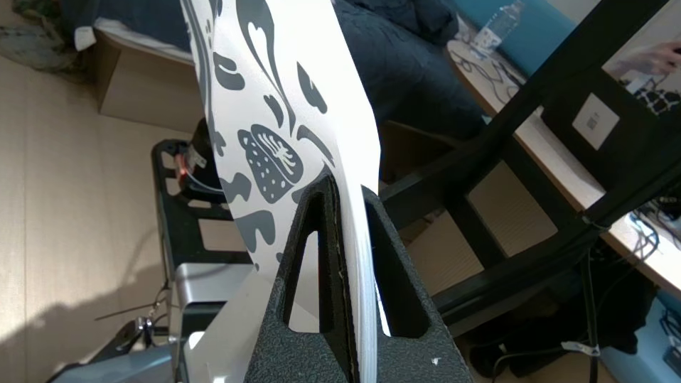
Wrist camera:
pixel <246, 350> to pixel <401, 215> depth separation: 62 millimeters.
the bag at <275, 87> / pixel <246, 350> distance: 292 millimeters.
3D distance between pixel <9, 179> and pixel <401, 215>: 1142 millimeters.
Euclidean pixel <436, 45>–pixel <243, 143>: 1950 millimeters.
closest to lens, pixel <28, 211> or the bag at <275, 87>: The bag at <275, 87>.
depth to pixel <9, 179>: 1068 millimeters.
